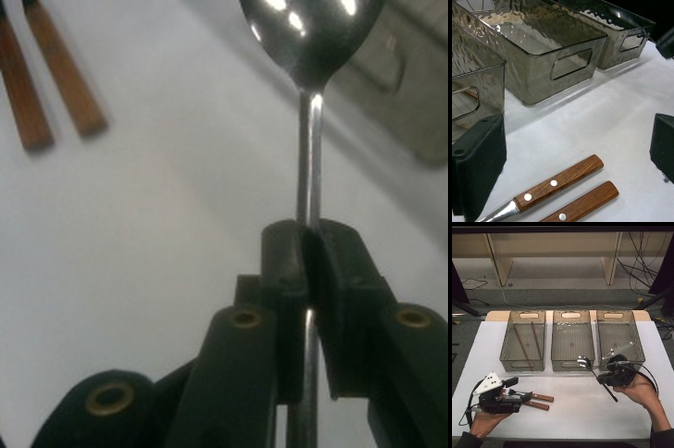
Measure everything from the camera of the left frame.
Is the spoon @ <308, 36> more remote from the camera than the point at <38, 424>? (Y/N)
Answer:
N
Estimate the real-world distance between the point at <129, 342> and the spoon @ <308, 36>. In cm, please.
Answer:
16.4 cm
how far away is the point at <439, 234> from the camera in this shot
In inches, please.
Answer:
7.0 in
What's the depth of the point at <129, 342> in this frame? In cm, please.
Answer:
20.0 cm
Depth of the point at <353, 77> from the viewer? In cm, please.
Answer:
18.5 cm
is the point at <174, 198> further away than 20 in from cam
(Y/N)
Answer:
N
